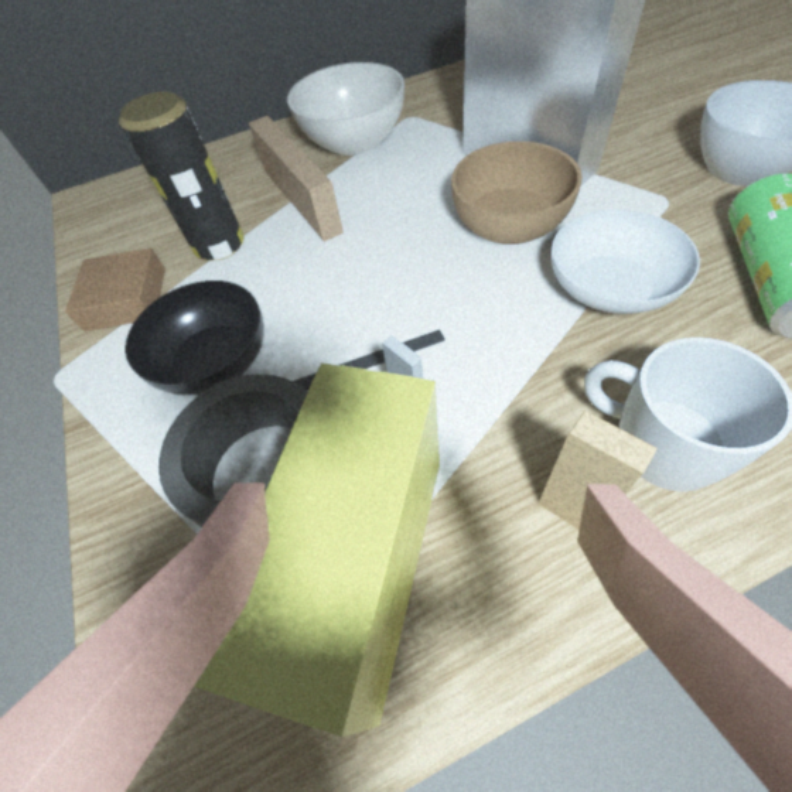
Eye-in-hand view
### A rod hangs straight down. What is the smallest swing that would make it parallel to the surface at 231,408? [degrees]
~0 degrees

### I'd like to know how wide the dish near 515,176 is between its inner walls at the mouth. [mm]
~106 mm

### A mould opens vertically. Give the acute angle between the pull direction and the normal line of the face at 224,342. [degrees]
~0 degrees

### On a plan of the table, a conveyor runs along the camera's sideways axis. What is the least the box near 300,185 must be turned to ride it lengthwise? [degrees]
~59 degrees

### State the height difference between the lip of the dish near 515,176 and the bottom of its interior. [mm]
~38 mm

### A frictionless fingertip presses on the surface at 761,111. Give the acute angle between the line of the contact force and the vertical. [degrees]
~72 degrees

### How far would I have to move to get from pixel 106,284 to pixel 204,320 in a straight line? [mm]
~95 mm

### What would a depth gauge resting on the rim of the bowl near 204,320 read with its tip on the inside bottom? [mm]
~34 mm

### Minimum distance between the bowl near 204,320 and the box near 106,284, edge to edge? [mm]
~26 mm

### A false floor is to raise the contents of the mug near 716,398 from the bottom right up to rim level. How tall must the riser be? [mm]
~60 mm

